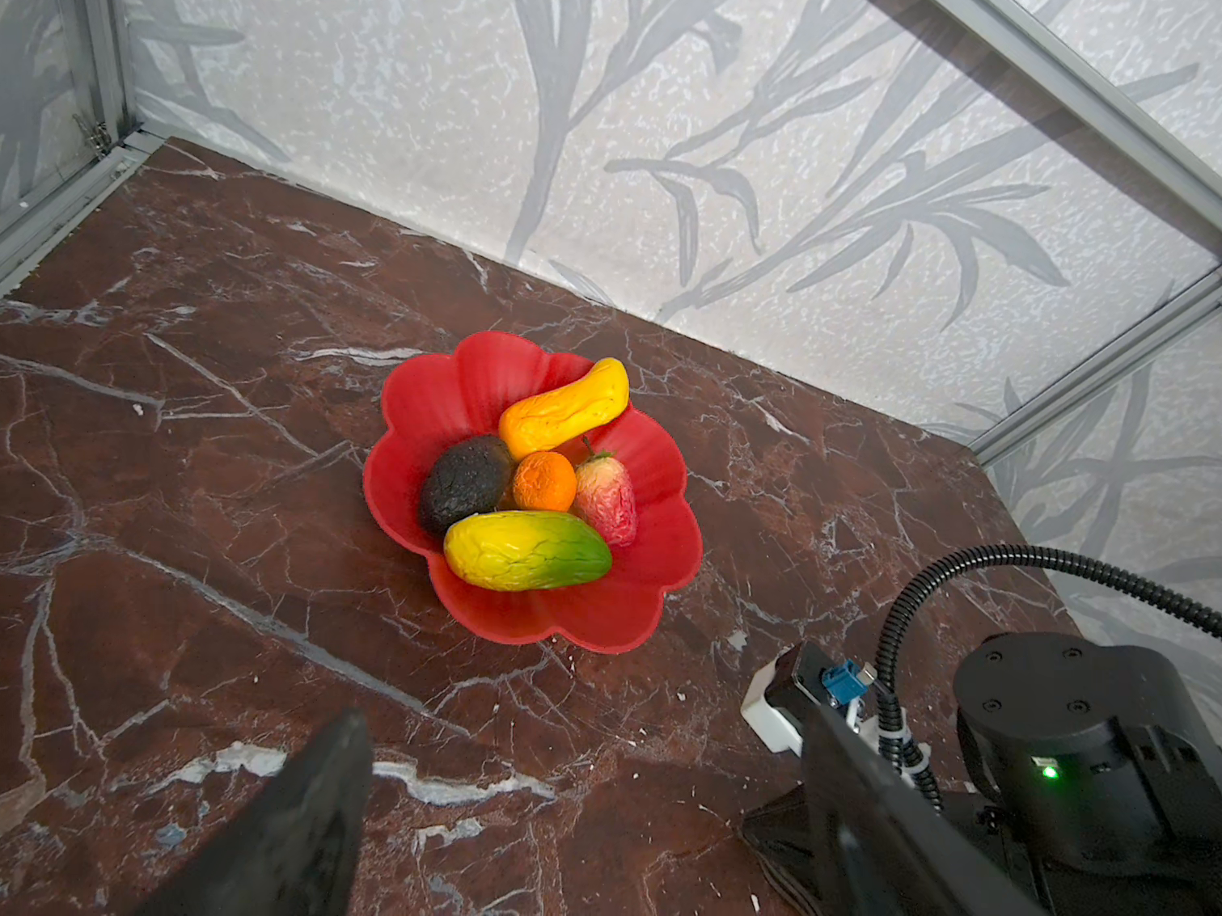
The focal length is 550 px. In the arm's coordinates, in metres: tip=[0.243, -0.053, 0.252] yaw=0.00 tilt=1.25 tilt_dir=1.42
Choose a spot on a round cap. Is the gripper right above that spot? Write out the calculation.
Round cap: at (1029, 676)
Where the gripper would land: (351, 894)
Error right in the picture ≈ 0.217 m
Error up in the picture ≈ 0.054 m
Picture right, in the arm's axes = (cos(yaw), sin(yaw)) = (cos(0.00), sin(0.00)) = (1.000, 0.000)
Picture up, in the arm's axes = (-sin(yaw), cos(yaw)) = (0.000, 1.000)
Move = error right × picture right + error up × picture up = 0.217 × (1.000, 0.000) + 0.054 × (0.000, 1.000) = (0.217, 0.054) m
Goal = tip + move = (0.243, -0.053) + (0.217, 0.054) = (0.460, 0.001) m
Length of the move = √(0.217² + 0.054²) = 0.224 m
Lined up (within 0.02 m)? 0.224 ≥ 0.02, so no
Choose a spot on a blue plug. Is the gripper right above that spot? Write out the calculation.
Blue plug: at (843, 678)
Where the gripper would land: (351, 894)
Error right in the picture ≈ 0.205 m
Error up in the picture ≈ 0.078 m
Picture right, in the arm's axes = (cos(yaw), sin(yaw)) = (cos(0.00), sin(0.00)) = (1.000, 0.000)
Picture up, in the arm's axes = (-sin(yaw), cos(yaw)) = (0.000, 1.000)
Move = error right × picture right + error up × picture up = 0.205 × (1.000, 0.000) + 0.078 × (0.000, 1.000) = (0.205, 0.078) m
Goal = tip + move = (0.243, -0.053) + (0.205, 0.078) = (0.448, 0.025) m
Length of the move = √(0.205² + 0.078²) = 0.219 m
Lined up (within 0.02 m)? 0.219 ≥ 0.02, so no
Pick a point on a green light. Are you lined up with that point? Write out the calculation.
Green light: at (1047, 773)
Where the gripper would land: (351, 894)
Error right in the picture ≈ 0.207 m
Error up in the picture ≈ 0.022 m
Picture right, in the arm's axes = (cos(yaw), sin(yaw)) = (cos(0.00), sin(0.00)) = (1.000, 0.000)
Picture up, in the arm's axes = (-sin(yaw), cos(yaw)) = (0.000, 1.000)
Move = error right × picture right + error up × picture up = 0.207 × (1.000, 0.000) + 0.022 × (0.000, 1.000) = (0.207, 0.022) m
Goal = tip + move = (0.243, -0.053) + (0.207, 0.022) = (0.450, -0.031) m
Length of the move = √(0.207² + 0.022²) = 0.208 m
Lined up (within 0.02 m)? 0.208 ≥ 0.02, so no
